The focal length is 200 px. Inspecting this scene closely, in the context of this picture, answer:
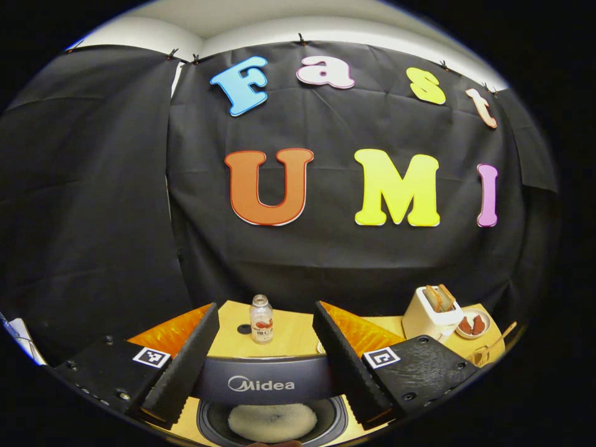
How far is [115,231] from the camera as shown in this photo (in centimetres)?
46.8

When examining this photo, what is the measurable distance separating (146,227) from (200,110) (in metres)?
0.611

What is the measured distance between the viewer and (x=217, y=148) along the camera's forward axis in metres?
0.687

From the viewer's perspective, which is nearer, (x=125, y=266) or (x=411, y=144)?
(x=125, y=266)

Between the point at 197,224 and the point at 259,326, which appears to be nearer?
the point at 259,326

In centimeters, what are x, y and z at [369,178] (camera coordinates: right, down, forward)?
(25.6, -18.0, 65.9)

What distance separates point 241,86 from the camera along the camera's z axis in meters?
0.635

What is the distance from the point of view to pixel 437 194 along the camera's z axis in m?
0.633

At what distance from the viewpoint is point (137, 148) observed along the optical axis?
1.690 feet

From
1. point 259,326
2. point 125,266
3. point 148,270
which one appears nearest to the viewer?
point 259,326

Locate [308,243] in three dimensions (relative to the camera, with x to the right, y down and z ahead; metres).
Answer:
(0.037, 0.078, 0.698)

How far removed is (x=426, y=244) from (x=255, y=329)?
0.690m

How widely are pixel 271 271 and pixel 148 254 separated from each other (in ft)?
1.619

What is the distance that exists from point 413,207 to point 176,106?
1127 mm

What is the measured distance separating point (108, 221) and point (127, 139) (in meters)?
0.359

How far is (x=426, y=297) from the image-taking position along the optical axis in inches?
18.09

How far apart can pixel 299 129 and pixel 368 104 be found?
1.033ft

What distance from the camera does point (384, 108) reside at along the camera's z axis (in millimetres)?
610

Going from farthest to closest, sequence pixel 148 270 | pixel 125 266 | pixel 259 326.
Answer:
1. pixel 148 270
2. pixel 125 266
3. pixel 259 326

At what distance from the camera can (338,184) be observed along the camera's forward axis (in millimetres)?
670

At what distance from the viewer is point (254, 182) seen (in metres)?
0.689

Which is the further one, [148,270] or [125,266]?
[148,270]

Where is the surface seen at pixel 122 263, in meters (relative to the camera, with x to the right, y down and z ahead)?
(-0.622, 0.165, 0.489)
